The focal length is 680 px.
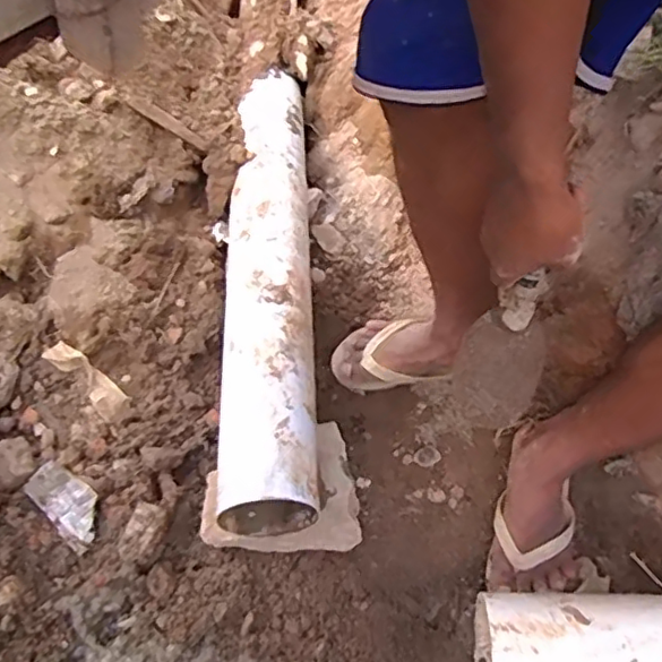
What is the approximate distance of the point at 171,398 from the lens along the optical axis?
0.918m

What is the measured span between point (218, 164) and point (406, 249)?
31.4cm

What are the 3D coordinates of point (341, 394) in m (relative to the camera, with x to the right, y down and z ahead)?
(0.015, 0.091, 0.979)

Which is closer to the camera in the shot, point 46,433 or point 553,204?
point 553,204

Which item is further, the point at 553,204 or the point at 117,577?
the point at 117,577

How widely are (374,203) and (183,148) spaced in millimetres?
300

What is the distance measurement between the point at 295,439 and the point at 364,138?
1.816 feet

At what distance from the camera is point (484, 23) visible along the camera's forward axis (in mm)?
388

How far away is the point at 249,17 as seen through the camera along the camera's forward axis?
49.40 inches

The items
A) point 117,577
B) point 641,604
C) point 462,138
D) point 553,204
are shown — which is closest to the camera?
point 553,204

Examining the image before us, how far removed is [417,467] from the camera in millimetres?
949

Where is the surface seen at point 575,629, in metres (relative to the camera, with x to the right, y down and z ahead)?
(0.235, 0.287, 0.651)

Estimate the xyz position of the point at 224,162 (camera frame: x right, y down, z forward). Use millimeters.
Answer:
(-159, -253, 1011)

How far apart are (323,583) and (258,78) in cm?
80.1

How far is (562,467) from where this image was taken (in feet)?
2.669

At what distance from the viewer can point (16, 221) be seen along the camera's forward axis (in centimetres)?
85.6

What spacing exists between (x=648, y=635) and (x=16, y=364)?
2.576ft

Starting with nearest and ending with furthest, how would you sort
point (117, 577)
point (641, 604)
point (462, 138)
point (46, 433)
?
point (462, 138)
point (641, 604)
point (117, 577)
point (46, 433)

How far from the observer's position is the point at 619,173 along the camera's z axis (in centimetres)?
82.2

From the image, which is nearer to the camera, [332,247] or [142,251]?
[142,251]

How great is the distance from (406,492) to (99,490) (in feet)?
1.316

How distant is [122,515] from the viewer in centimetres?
84.9

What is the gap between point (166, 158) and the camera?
3.226ft
